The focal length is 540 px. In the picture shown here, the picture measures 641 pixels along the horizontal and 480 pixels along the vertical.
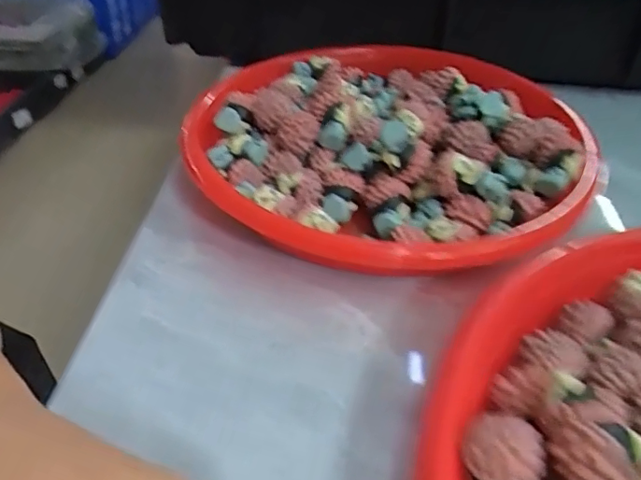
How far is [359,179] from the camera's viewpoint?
0.803ft

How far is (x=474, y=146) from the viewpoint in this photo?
25.3 cm

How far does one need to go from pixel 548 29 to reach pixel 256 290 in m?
0.303

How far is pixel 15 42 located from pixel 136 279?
2.510 meters

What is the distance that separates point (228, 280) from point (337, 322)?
5.0cm

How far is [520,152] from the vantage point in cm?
25.6

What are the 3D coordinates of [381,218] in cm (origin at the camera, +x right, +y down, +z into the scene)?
(2.6, -0.9, 22.8)

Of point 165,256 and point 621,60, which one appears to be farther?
point 621,60

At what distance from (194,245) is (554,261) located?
0.147m

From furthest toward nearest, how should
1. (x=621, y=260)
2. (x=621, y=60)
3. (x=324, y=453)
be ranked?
(x=621, y=60), (x=621, y=260), (x=324, y=453)

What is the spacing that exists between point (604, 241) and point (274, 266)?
5.08 inches

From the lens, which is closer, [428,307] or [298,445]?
[298,445]

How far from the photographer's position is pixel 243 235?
0.242 m

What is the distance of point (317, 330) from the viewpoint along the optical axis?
0.203 meters

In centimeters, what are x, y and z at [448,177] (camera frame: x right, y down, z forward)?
(5.4, -2.6, 22.8)

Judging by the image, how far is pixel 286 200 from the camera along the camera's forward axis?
0.237 metres

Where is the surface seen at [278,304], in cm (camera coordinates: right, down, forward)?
(-1.6, 2.5, 21.2)

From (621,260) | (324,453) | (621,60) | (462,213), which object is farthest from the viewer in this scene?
(621,60)

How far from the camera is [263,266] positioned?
23.0cm

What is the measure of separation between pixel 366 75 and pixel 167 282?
0.630 ft

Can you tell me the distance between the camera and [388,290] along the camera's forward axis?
22.3cm

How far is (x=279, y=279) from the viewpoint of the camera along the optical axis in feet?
0.733

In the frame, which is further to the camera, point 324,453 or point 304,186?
point 304,186
